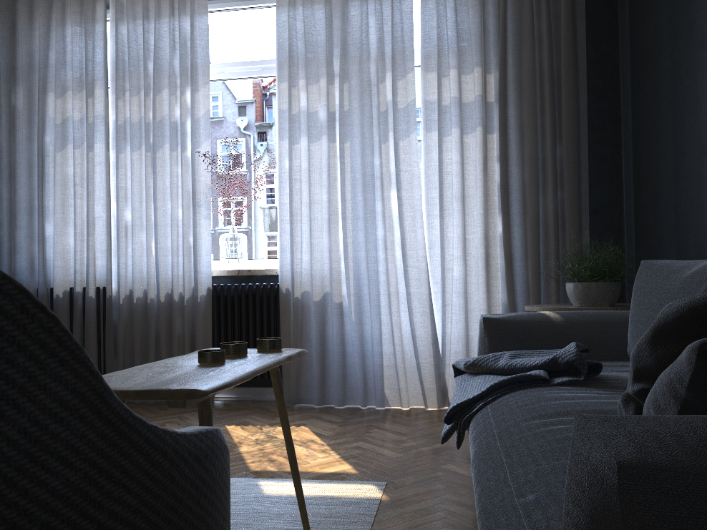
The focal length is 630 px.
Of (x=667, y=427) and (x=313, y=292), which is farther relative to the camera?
(x=313, y=292)

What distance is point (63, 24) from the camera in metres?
4.17

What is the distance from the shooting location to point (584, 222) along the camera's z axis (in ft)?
11.9

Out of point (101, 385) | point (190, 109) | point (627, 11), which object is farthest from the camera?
point (190, 109)

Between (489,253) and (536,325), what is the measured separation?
1199mm

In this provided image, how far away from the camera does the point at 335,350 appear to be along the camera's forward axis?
3.76 metres

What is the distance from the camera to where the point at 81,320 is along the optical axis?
410 cm

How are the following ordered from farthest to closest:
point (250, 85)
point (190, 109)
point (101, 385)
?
point (250, 85) > point (190, 109) > point (101, 385)

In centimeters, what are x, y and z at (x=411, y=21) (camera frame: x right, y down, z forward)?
(34, -145, 381)

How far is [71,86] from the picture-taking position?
4182mm

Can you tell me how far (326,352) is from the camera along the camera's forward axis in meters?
3.81

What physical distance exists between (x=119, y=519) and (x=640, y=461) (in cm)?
43

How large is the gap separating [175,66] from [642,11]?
271 cm

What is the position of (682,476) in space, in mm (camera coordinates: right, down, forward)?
(247, 159, 473)

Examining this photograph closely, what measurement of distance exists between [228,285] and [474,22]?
2.16 m

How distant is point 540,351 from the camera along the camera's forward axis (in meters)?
2.12

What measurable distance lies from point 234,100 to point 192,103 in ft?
1.53

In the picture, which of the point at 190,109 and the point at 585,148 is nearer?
the point at 585,148

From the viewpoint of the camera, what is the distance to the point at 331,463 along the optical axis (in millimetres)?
2563

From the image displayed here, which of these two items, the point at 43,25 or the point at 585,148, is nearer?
the point at 585,148

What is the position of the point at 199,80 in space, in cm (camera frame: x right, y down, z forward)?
(-96, -115, 397)

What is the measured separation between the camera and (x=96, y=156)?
4132 millimetres

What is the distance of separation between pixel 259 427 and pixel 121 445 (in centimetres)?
282
